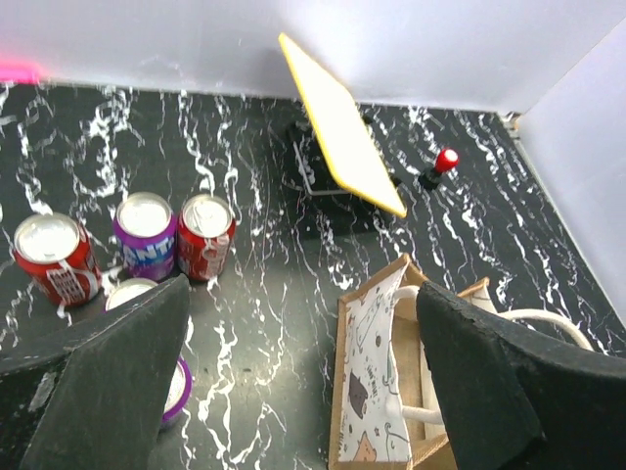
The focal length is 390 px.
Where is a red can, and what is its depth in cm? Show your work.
Position in the image: (53, 252)
Edges: (34, 281), (86, 233)
Apparent span = √((86 - 34)² + (281 - 233)²) = 71 px
Actual span ≈ 6.5 cm
Depth = focal length × actual span / apparent span = 390 × 6.5 / 71 = 35.7 cm
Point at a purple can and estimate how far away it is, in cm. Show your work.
Position in the image: (144, 224)
Edges: (115, 234), (175, 237)
Apparent span = √((175 - 115)² + (237 - 234)²) = 60 px
Actual span ≈ 6.0 cm
Depth = focal length × actual span / apparent span = 390 × 6.0 / 60 = 39.0 cm
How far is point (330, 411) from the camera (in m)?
0.473
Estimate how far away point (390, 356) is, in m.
0.363
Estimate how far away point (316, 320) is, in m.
0.526
